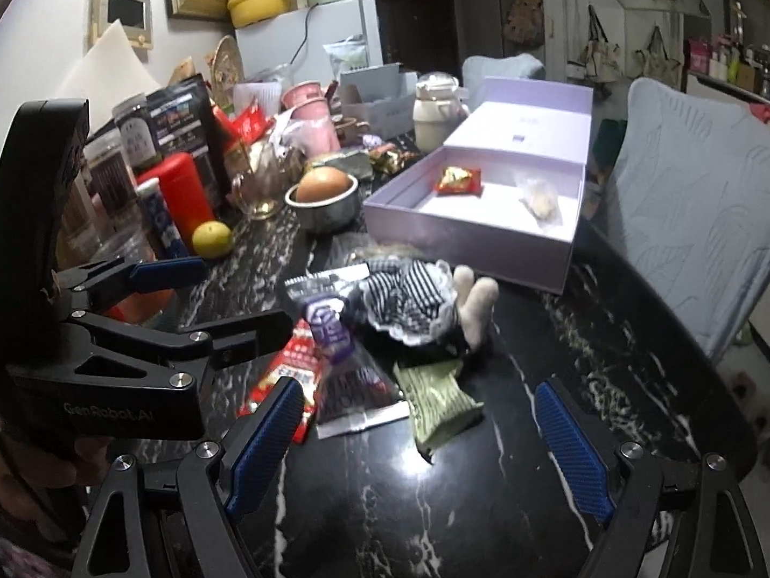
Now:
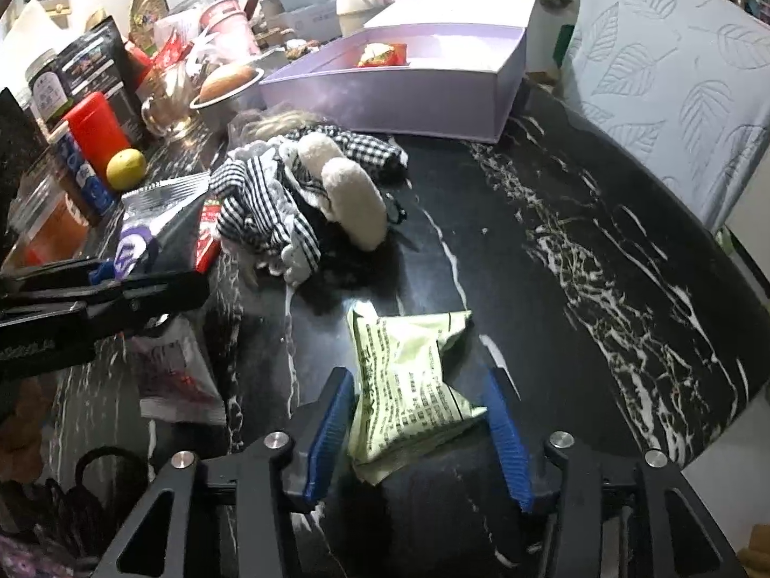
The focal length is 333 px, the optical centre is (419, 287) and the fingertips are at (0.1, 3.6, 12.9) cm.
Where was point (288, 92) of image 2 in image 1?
[391, 219]
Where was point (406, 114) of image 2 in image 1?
[493, 261]
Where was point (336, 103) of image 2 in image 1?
[434, 240]
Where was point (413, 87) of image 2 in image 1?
[502, 242]
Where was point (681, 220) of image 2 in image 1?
[693, 359]
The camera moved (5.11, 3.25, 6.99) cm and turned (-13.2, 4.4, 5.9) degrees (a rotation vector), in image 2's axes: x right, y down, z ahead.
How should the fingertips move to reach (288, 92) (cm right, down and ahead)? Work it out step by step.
Match in image 1: (391, 219)
Lens distortion: too large to triangulate
Depth by eye: about 24.4 cm
Right of the camera: about -11.7 cm
Down from the camera: about -17.5 cm
Offset = (right, down, depth) - fingertips = (-11.7, -17.5, 24.4) - (0.1, 3.6, 12.9) = (-11.8, -21.1, 11.5) cm
Between the fingers? no
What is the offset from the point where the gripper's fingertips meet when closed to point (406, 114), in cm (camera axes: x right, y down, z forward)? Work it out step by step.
Match in image 1: (493, 261)
Lens distortion: too large to triangulate
Depth by eye: about 23.3 cm
Right of the camera: about -0.9 cm
Down from the camera: about -13.4 cm
Offset = (right, down, depth) - fingertips = (-0.9, -13.4, 23.3) - (0.1, 3.6, 12.9) = (-1.0, -17.0, 10.4) cm
Between the fingers? no
